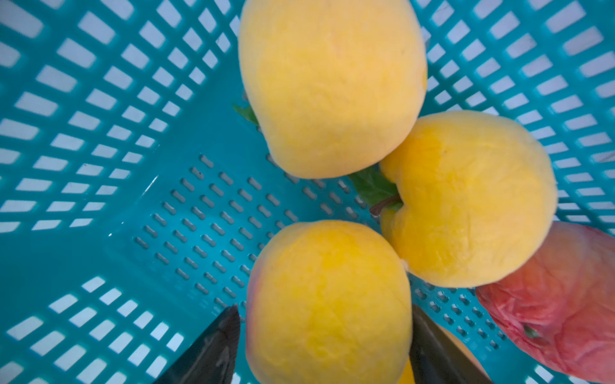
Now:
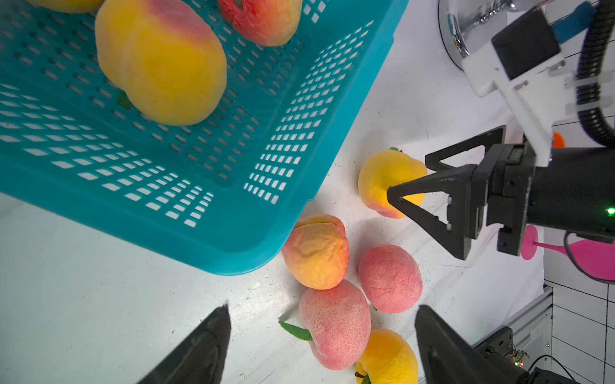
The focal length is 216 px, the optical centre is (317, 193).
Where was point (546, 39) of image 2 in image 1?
moved
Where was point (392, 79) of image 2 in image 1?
out of view
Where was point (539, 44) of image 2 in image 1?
out of view
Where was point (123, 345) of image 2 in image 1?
out of view
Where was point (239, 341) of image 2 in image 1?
out of view
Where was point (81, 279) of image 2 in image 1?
out of view
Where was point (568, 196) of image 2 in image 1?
out of view
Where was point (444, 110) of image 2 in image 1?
out of view
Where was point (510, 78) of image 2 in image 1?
out of view
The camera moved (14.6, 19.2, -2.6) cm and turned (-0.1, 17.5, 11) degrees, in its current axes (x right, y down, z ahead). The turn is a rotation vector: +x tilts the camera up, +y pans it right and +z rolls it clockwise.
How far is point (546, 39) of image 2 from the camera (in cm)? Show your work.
Match in image 1: it moved, so can't triangulate
Depth by eye ~ 12.9 cm
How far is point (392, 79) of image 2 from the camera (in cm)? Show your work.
Match in image 1: out of view, so can't triangulate
Depth by eye ~ 30.1 cm
